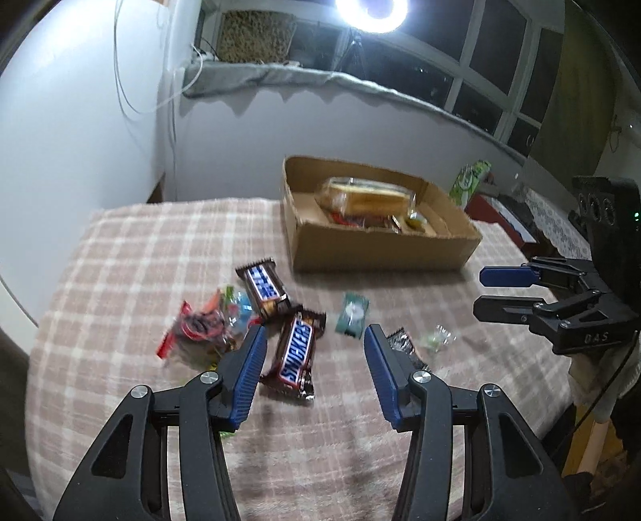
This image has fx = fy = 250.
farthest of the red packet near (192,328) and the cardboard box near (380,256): The cardboard box.
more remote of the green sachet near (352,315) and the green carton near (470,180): The green carton.
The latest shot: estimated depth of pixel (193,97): 48 cm.
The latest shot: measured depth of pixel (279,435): 14 cm.
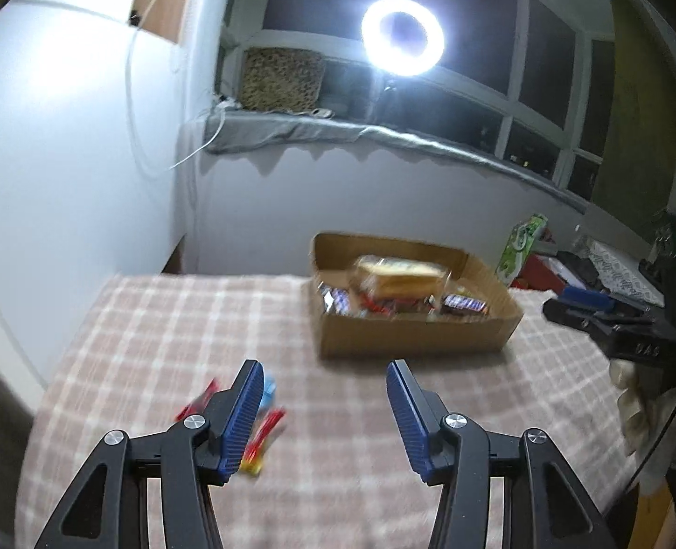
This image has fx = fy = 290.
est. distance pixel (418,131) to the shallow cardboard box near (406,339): 144 cm.
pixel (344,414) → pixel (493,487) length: 16 cm.
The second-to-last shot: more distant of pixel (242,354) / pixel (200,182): Pixel (200,182).
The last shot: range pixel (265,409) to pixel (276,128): 63 cm.
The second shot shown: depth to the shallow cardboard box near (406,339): 28 cm.
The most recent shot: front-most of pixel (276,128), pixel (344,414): Pixel (344,414).
